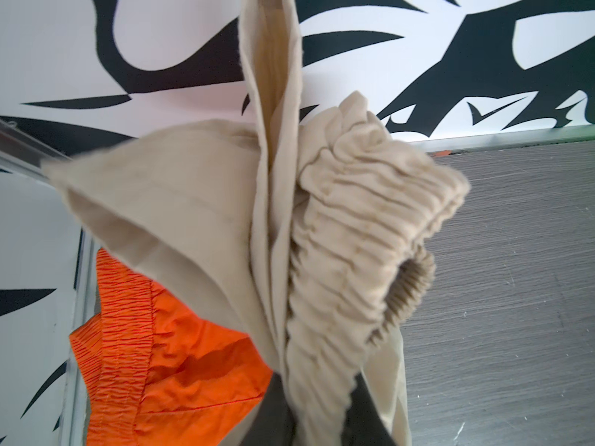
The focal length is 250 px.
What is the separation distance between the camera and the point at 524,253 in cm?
33.1

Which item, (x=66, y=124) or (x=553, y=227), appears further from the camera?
(x=553, y=227)

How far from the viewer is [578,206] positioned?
0.343 meters

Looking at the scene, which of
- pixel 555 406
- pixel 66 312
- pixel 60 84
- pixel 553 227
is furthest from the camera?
pixel 66 312

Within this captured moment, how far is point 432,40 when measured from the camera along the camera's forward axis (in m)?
0.234

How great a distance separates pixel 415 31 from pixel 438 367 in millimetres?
353

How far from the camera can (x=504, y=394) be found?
29.6cm

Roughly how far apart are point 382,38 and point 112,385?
0.423 meters

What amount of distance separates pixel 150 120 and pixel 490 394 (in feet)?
1.684

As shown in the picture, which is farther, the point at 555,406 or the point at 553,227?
the point at 553,227

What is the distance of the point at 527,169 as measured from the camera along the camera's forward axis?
14.11 inches

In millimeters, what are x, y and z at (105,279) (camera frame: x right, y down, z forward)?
(-212, 58, 294)

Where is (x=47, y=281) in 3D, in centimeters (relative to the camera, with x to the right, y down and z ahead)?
(-32.4, 7.0, 35.1)

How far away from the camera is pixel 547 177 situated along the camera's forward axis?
1.164ft

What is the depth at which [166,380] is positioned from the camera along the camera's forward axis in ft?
0.905

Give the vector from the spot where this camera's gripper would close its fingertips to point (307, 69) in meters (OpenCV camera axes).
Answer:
(0.005, -0.197, 0.158)

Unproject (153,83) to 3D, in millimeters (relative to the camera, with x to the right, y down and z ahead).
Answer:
(-142, -131, 254)

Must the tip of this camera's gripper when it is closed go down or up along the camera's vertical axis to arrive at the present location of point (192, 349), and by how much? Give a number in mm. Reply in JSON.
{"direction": "down", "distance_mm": 86}

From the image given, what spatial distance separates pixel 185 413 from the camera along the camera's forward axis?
267mm

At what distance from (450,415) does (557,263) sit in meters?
0.244

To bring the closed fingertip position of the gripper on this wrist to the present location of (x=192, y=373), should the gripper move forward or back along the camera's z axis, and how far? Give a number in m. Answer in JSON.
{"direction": "forward", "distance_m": 0.189}

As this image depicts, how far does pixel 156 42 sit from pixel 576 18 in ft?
1.308

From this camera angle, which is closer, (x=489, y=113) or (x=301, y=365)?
(x=301, y=365)

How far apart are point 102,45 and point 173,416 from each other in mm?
326

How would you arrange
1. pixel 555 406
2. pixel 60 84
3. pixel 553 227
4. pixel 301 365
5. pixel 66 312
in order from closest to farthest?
pixel 301 365 → pixel 60 84 → pixel 555 406 → pixel 553 227 → pixel 66 312

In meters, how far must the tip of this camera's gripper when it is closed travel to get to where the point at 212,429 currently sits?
0.242

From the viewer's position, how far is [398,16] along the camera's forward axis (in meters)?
0.210
